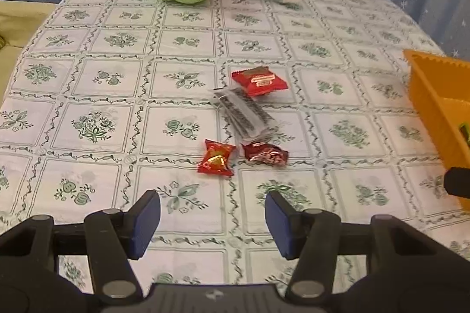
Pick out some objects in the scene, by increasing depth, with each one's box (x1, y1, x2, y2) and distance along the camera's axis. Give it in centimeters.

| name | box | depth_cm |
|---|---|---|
| small red snack packet | [197, 140, 236, 177] | 31.1 |
| small red snack packet | [242, 142, 289, 166] | 32.2 |
| clear plastic packet | [213, 87, 278, 144] | 34.5 |
| small red snack packet | [231, 66, 288, 96] | 38.2 |

